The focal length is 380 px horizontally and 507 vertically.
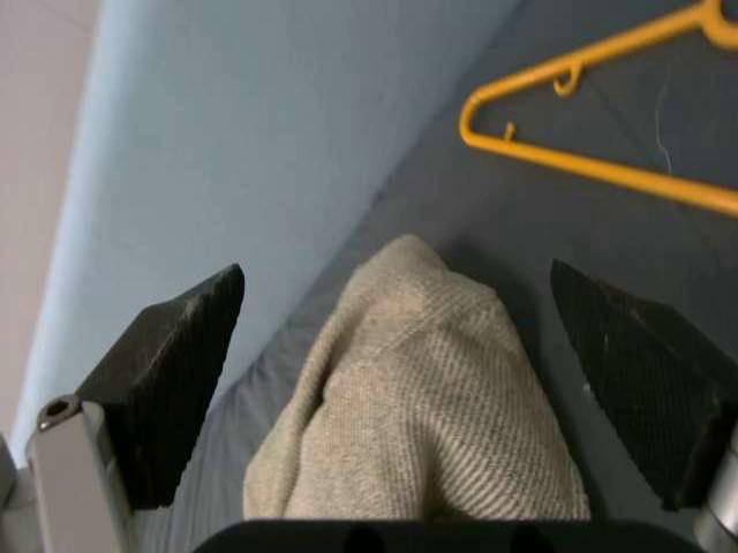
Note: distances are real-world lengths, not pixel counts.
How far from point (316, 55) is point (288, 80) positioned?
0.042 m

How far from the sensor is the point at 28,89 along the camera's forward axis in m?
0.549

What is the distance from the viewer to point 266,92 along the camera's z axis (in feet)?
1.528

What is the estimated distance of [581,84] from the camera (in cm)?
32.3

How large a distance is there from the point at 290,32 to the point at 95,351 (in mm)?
612

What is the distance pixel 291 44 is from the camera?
43.5cm

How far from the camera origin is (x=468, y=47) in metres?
0.468

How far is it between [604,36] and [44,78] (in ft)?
2.355

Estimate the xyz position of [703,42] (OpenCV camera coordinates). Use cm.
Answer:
(22.7, -11.9, 24.9)

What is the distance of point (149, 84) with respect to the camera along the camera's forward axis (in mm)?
430

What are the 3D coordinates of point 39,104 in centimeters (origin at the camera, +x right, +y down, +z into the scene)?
(-49.8, -20.1, 56.6)

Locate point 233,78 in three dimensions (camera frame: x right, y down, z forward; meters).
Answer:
(-0.158, -0.180, 0.446)

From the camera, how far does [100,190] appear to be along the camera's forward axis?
0.501 m

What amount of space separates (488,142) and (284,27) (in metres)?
0.246

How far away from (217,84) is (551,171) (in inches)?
14.76

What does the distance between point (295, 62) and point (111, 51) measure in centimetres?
20.4

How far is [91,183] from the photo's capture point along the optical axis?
493 mm

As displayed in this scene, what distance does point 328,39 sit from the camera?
438 millimetres
